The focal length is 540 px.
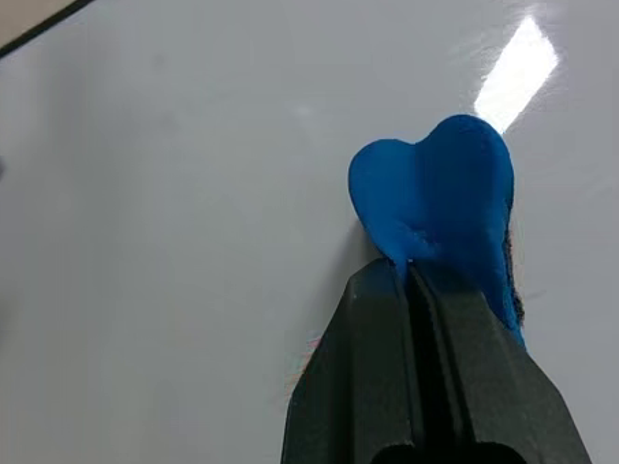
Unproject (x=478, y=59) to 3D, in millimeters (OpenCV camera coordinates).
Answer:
(42, -43, 131)

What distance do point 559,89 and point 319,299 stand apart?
75mm

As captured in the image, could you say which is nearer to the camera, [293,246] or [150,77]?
[293,246]

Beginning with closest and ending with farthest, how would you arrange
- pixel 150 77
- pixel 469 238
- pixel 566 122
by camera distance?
1. pixel 469 238
2. pixel 566 122
3. pixel 150 77

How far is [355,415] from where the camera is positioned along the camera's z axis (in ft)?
0.199

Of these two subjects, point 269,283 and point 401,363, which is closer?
point 401,363

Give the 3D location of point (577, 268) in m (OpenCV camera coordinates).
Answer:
(0.056, 0.008, 0.109)

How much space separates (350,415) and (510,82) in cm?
9.7

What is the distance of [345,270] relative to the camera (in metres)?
0.124

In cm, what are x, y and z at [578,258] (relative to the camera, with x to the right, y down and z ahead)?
(5.7, 0.6, 11.0)

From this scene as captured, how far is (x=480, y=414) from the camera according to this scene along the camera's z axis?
0.197 feet

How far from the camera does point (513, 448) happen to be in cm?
5.7

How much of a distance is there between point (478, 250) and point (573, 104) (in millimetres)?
52

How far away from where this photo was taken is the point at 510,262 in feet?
0.364

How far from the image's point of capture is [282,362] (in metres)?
0.122

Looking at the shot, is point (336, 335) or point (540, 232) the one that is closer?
point (336, 335)

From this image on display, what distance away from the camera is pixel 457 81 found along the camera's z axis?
0.130m

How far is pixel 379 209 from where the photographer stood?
10.8cm

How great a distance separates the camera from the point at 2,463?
14.9 cm

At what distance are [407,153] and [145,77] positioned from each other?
97 millimetres

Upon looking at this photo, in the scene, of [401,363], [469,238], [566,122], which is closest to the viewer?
[401,363]

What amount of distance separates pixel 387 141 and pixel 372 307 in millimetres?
48

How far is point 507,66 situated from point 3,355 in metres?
0.159
